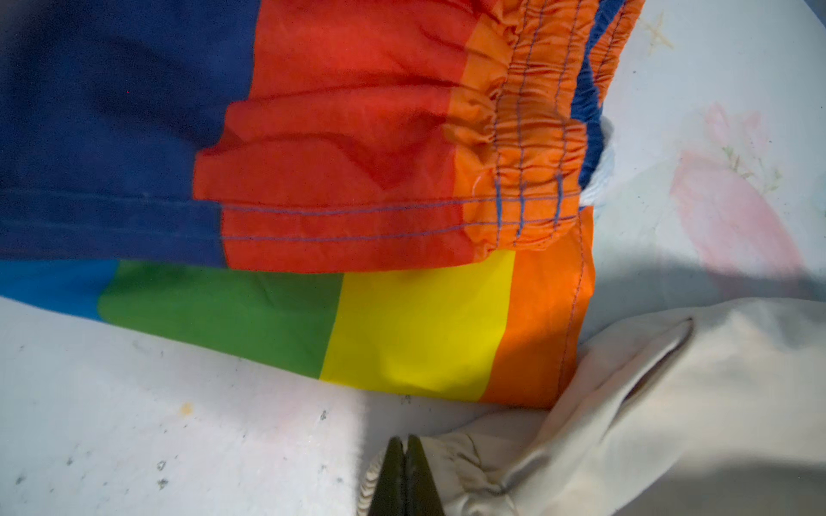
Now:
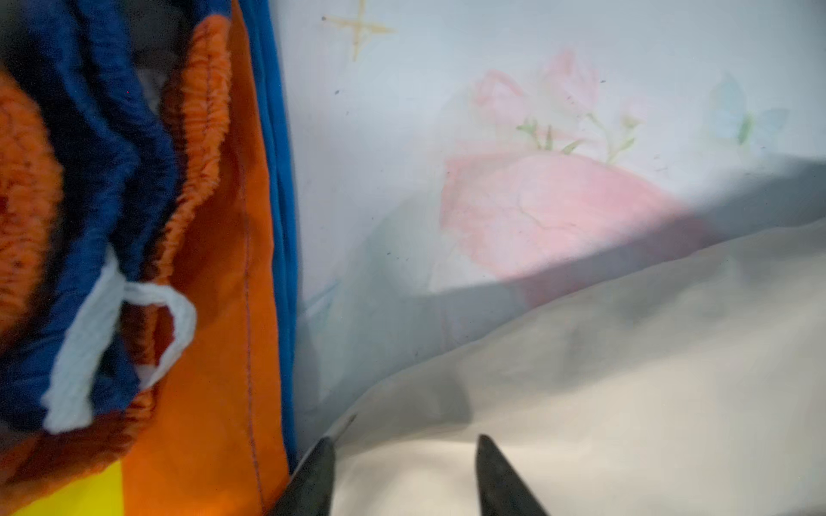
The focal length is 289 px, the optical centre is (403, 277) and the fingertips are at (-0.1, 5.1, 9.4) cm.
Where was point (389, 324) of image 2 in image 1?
[629, 245]
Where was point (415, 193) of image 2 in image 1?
[661, 163]
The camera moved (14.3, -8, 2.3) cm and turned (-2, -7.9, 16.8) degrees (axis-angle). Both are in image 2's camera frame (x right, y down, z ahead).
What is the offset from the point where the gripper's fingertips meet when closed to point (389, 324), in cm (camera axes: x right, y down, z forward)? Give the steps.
Match in image 1: (629, 245)
Lens distortion: small
With the camera's turn undone = (629, 245) rotated by (2, 7.9, -16.8) degrees = (679, 151)
Shift in x = 679 - 389 = 290 px
Pixels from centre = 679 - 403 = 276 px
Depth = (focal length * move right - pixels from centre * move ahead) / shift = (289 * 14.3 - 276 * 2.3) / 290 = (4132.7 - 634.8) / 290 = 3497.9 / 290 = 12.1 cm
Right of the camera ~ -0.6 cm
Down from the camera ~ 1.8 cm
From the fingertips = (right, down, depth) - fingertips = (-0.6, 1.8, 12.1) - (-0.1, 5.1, 9.4) = (-0.5, -3.3, 2.7) cm
Would closing now pinch that exact spot? no
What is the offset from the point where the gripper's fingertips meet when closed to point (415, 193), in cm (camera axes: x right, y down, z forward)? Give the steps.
Match in image 1: (661, 163)
Lens distortion: small
With the camera's turn undone = (661, 163) rotated by (2, 7.9, -16.8) degrees = (693, 46)
Shift in x = 693 - 415 = 278 px
Pixels from centre = 693 - 403 = 290 px
Depth = (focal length * move right - pixels from centre * move ahead) / shift = (289 * 14.3 - 290 * 2.3) / 278 = (4132.7 - 667) / 278 = 3465.7 / 278 = 12.5 cm
Right of the camera ~ 0.5 cm
Down from the camera ~ -3.4 cm
From the fingertips = (right, down, depth) - fingertips = (0.5, -3.4, 12.5) - (-0.1, 5.1, 9.4) = (0.6, -8.5, 3.1) cm
Would closing now pinch that exact spot? no
